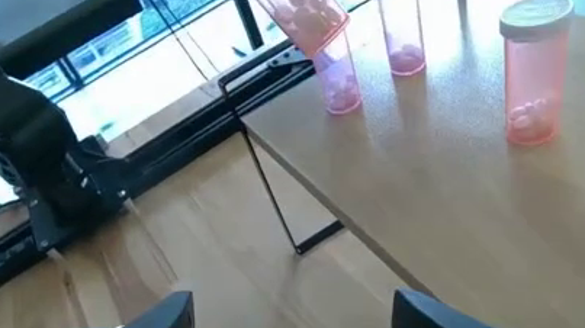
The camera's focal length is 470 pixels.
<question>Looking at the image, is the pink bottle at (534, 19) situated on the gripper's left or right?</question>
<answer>Right.</answer>
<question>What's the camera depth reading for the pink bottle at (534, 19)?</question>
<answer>Approx. 18.6 cm.</answer>
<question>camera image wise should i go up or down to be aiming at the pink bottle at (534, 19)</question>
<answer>Up.</answer>
